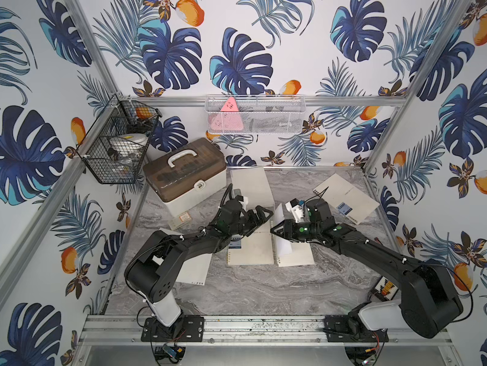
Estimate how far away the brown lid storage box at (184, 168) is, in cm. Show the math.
Edges: (175, 150), (193, 187)
Physical size ≈ 18.4 cm
Apparent size = √((193 − 175)² + (187 − 150)²) = 41 px
Focal length ≈ 230 px
Distance from the camera = focal length × physical size ÷ apparent size = 230 × 18.4 ÷ 41 = 103.2 cm
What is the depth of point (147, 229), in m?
1.006
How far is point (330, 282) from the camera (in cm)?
86.3
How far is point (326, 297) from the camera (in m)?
0.833
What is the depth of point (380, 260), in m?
0.511
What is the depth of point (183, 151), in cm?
100.0
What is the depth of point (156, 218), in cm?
103.8
